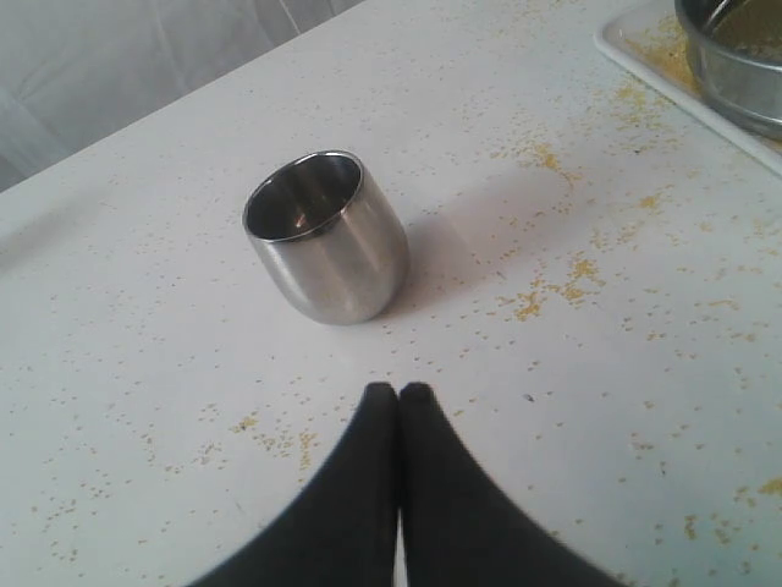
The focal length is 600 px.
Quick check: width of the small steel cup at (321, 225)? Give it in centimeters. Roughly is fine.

7 cm.

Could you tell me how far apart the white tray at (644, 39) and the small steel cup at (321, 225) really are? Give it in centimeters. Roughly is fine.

29 cm.

